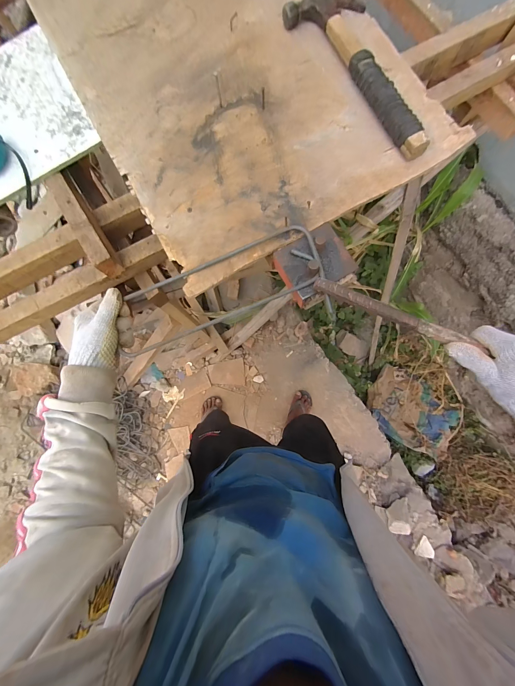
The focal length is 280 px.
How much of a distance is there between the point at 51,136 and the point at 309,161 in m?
0.465

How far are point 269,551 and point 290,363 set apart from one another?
1.160 meters

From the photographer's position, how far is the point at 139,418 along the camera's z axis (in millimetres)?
1347

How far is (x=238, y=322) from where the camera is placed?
1.370 m

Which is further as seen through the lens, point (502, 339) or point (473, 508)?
point (473, 508)

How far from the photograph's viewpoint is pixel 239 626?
0.555ft

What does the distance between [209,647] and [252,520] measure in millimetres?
161

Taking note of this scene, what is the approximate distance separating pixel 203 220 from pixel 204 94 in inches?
9.05

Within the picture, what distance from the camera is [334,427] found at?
1.347 meters

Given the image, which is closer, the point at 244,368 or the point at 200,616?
the point at 200,616

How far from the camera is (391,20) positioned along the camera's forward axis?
705 millimetres

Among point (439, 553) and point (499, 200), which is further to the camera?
point (439, 553)

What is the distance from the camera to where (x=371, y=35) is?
1.551ft

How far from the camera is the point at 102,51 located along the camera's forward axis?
49.8cm

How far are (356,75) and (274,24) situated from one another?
0.629 ft

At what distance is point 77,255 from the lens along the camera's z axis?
584 mm

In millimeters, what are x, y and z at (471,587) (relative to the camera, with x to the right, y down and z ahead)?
(956, 1094, 1234)

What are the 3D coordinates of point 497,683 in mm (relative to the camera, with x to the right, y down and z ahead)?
(137, 194, 158)

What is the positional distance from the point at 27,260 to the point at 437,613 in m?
0.752

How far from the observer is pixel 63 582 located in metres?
0.250

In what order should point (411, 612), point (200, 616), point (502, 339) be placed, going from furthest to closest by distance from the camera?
point (502, 339) → point (411, 612) → point (200, 616)

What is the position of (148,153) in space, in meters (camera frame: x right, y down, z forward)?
(-0.186, -0.326, 0.474)

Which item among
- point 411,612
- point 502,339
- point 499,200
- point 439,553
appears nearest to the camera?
point 411,612
